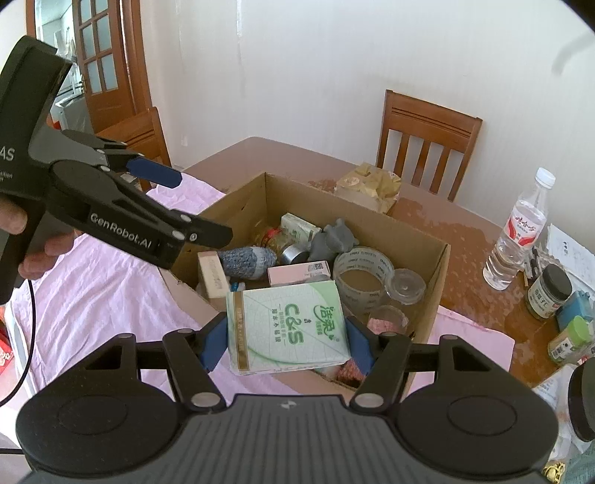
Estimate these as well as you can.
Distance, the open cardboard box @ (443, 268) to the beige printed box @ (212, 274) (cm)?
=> 26.0 cm.
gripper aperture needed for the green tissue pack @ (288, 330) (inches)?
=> 2.2 in.
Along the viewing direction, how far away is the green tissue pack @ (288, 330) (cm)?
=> 12.5 cm.
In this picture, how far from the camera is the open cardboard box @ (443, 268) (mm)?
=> 277 mm.
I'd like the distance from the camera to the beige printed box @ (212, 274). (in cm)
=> 30.3 cm.
